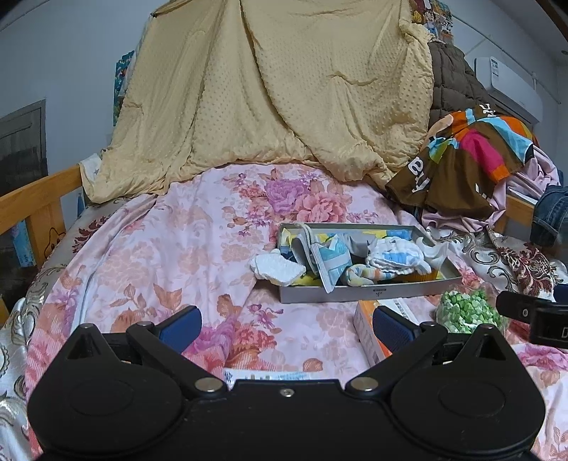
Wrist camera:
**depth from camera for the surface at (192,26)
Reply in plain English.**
The camera sees the surface at (192,26) at a depth of 812 millimetres.

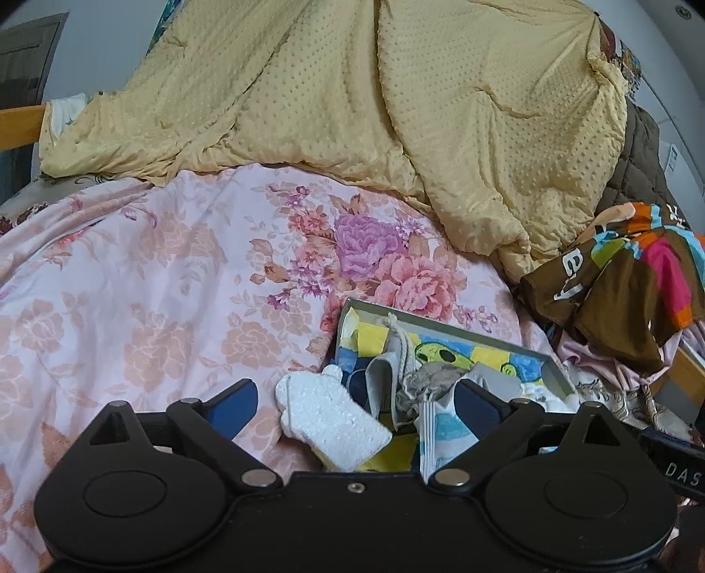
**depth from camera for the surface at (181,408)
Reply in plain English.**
The camera sees the surface at (181,408) at a depth of 88 millimetres.

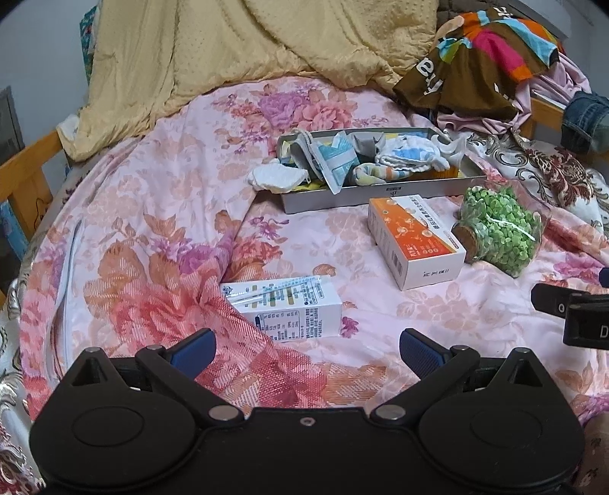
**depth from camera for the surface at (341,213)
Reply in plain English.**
The camera sees the surface at (341,213) at a depth of 409 millimetres.

